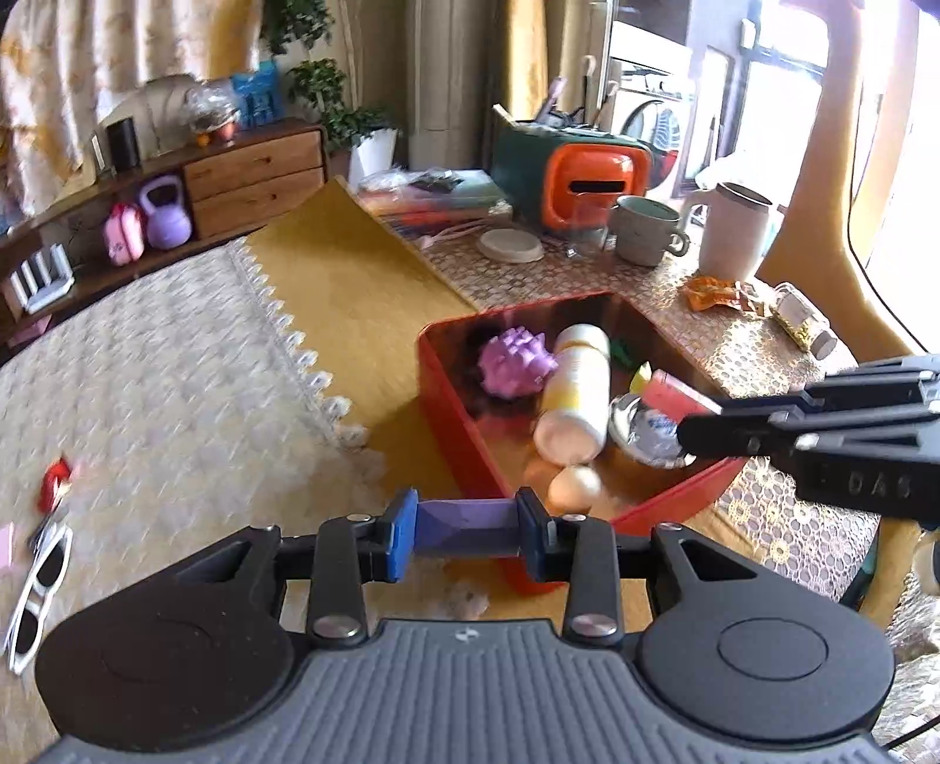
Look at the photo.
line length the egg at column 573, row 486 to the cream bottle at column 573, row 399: 2.2 inches
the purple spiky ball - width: 2.2 inches
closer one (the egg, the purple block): The purple block
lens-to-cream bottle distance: 10.9 inches
